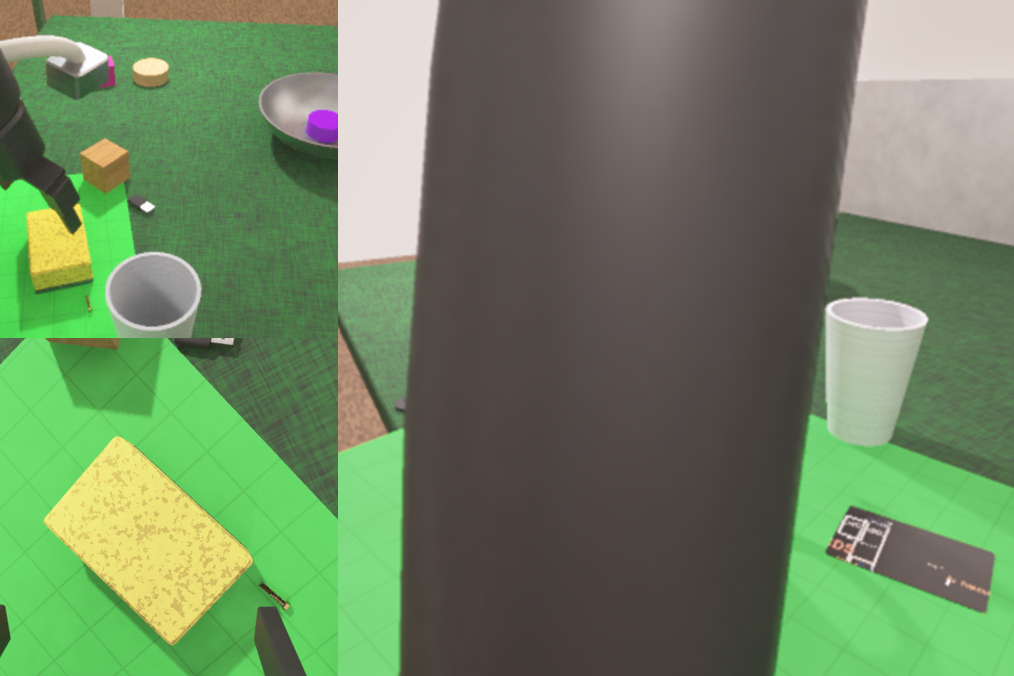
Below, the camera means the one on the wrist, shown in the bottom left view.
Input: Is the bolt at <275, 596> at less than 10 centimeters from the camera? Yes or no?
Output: no
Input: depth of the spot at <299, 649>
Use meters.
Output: 0.200 meters
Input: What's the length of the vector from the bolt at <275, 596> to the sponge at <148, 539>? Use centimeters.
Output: 7.5 centimeters
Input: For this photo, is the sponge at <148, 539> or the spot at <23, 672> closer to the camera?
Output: the sponge at <148, 539>
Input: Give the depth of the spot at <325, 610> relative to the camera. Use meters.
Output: 0.197 meters
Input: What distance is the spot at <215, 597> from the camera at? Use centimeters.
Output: 17.4 centimeters
